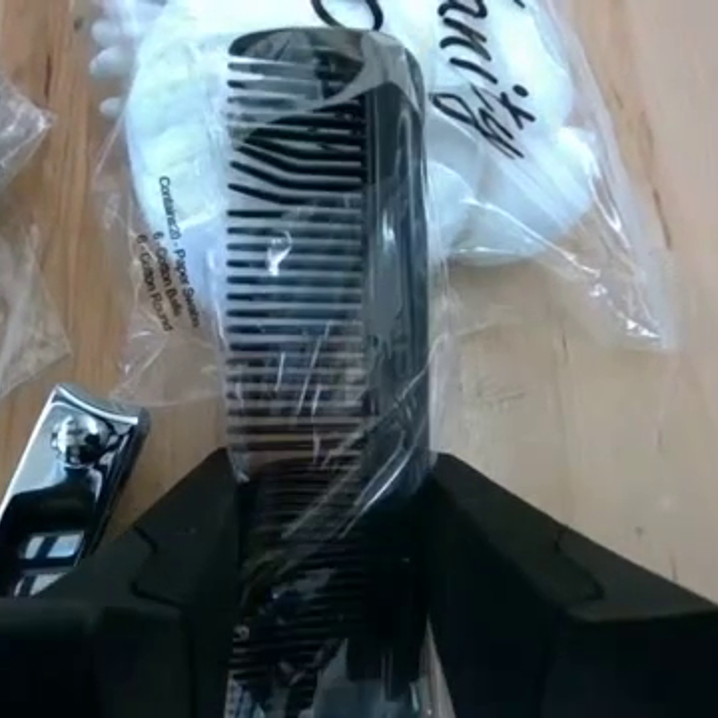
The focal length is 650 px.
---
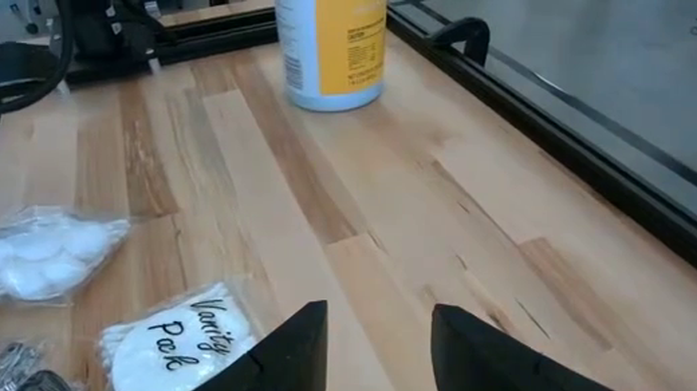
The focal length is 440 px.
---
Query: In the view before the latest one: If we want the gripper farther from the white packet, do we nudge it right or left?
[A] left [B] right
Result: [A] left
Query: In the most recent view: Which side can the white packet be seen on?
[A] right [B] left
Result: [B] left
